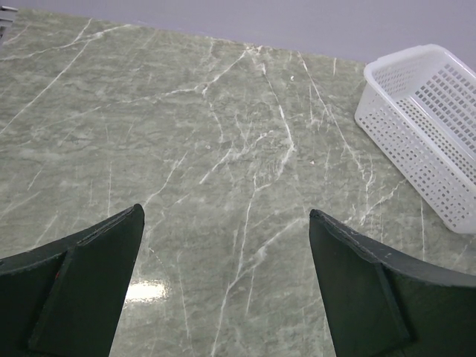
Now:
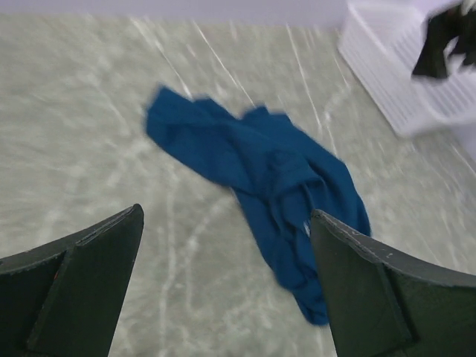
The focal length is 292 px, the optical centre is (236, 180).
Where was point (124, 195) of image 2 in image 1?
[210, 194]
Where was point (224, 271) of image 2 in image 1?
[285, 287]
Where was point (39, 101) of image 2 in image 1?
[158, 102]
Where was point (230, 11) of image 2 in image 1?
[335, 47]
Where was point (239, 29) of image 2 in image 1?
[340, 65]
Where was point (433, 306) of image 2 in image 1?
on the gripper
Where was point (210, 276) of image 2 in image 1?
[272, 288]
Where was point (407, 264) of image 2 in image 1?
on the gripper
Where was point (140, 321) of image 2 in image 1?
[202, 310]
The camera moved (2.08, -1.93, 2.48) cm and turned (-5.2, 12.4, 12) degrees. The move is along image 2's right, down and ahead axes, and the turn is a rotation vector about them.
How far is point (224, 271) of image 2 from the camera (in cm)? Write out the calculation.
Match in image 1: (285, 287)
Lens distortion: small
With the camera's turn undone = (285, 287) rotated by (5.2, -12.4, -12) degrees = (239, 251)
Disparity in y = 251 - 271 = -20 px
Pixels from centre = 251 - 180 = 71 px
Depth = (focal length × move down - pixels from centre × move ahead) / disparity = (292 × (-1.93) - 71 × 2.48) / (-20) = (-563.56 - 176.08) / (-20) = -739.64 / (-20) = 37.0 cm
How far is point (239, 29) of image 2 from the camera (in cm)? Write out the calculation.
Match in image 1: (340, 65)
Lens distortion: small
With the camera's turn undone = (340, 65) rotated by (5.2, -12.4, -12) degrees = (248, 26)
Disparity in x = 248 - 239 = 9 px, too small to triangulate
Depth ≈ 62.7 cm
